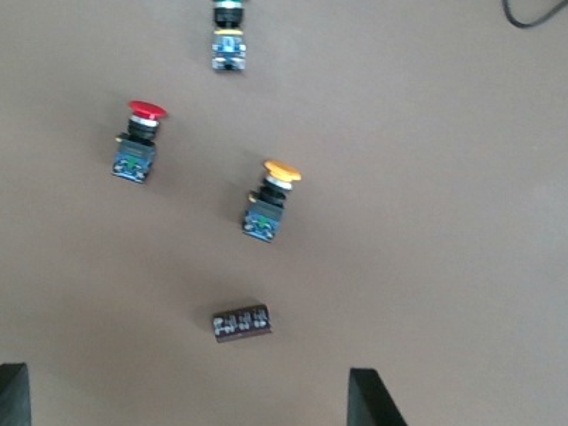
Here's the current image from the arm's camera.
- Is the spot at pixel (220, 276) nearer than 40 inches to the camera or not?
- Yes
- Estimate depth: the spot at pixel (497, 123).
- About 23.2 inches.
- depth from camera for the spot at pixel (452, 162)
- That's 23.4 inches.
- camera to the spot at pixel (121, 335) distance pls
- Close to 24.0 inches.
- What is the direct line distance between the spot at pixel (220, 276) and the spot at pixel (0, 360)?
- Straight line: 10.8 inches.
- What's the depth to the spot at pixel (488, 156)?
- 23.5 inches.
